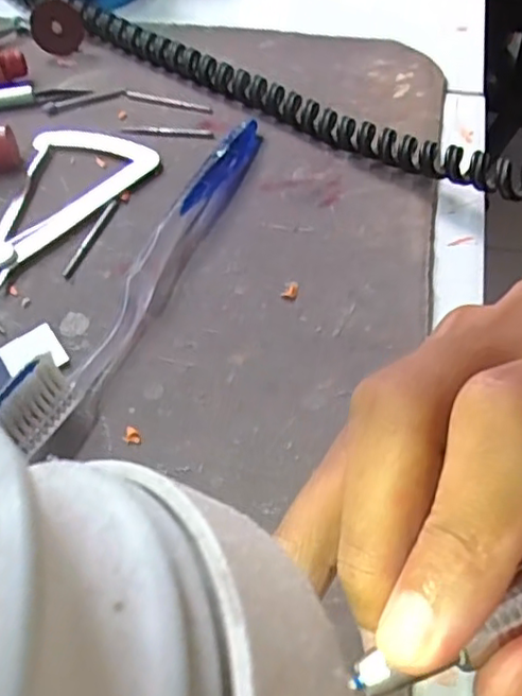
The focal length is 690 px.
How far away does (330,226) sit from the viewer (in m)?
0.28

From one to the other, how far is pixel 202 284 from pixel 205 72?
5.18 inches

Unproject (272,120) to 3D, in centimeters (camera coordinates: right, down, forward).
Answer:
(0.5, -10.4, 32.0)

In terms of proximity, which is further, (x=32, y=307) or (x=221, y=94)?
(x=221, y=94)

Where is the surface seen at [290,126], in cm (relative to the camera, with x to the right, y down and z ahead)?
(1.3, -10.0, 31.4)

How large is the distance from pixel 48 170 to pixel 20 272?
66 mm

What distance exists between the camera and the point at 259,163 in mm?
303

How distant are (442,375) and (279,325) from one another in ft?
0.40

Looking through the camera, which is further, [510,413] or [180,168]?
[180,168]

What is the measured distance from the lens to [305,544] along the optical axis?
130mm

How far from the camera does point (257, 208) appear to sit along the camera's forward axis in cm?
28.7

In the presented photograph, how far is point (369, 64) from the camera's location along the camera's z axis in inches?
13.70

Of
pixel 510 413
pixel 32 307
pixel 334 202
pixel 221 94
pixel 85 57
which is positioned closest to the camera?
pixel 510 413

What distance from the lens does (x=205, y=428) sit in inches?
8.70

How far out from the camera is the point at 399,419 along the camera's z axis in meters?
0.12

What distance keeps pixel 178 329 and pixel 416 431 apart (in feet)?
0.46

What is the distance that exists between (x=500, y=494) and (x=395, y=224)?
183 mm

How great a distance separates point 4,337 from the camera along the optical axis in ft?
0.81

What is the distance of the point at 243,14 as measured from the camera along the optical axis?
0.56 meters

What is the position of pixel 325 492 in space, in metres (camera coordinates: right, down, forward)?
(0.013, 0.029, 0.136)

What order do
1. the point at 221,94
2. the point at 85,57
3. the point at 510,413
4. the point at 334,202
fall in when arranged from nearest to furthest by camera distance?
the point at 510,413 → the point at 334,202 → the point at 221,94 → the point at 85,57

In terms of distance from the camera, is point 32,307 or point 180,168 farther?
point 180,168

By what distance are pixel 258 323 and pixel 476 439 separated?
0.14 meters
